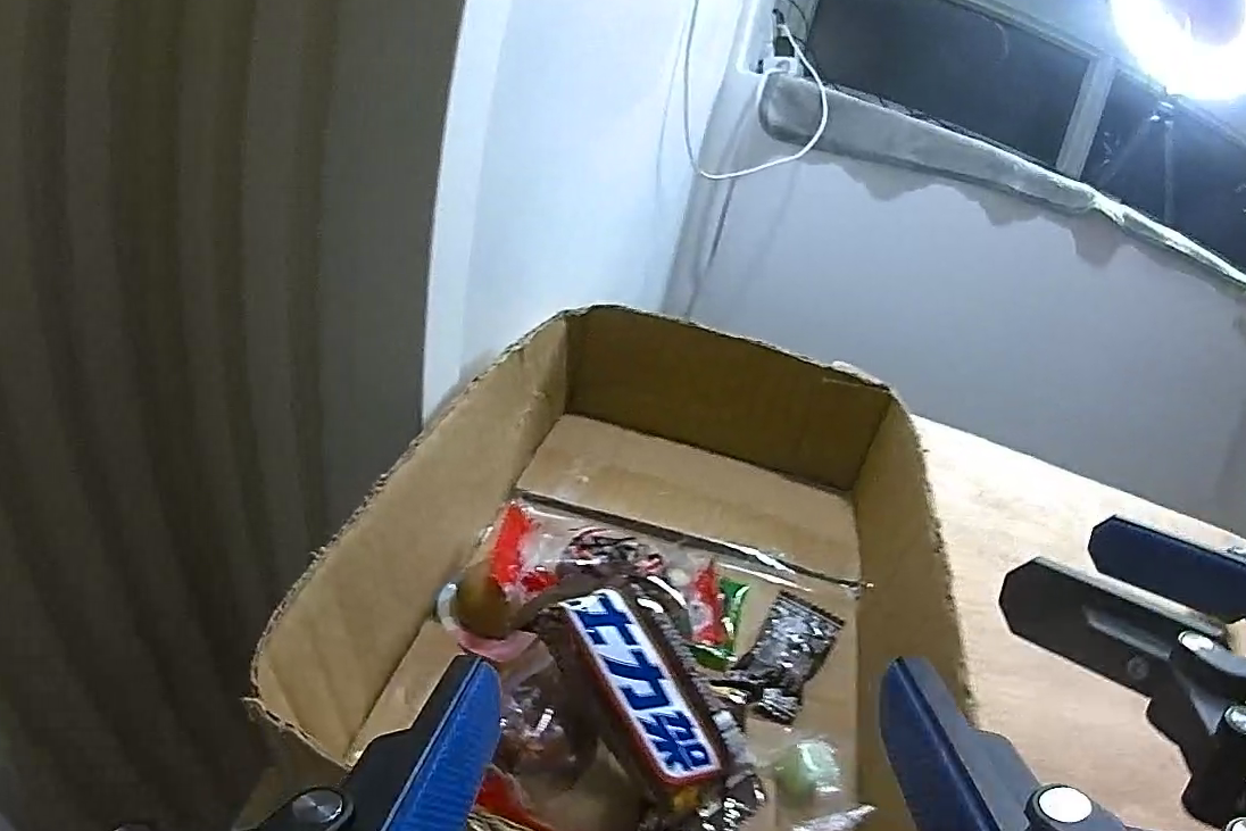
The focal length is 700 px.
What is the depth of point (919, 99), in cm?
132.5
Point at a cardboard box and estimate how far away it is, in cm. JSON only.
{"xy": [624, 413], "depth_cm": 35.3}
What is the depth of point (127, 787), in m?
0.264
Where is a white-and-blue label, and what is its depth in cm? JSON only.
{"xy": [624, 654], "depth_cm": 16.7}
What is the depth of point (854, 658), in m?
0.258
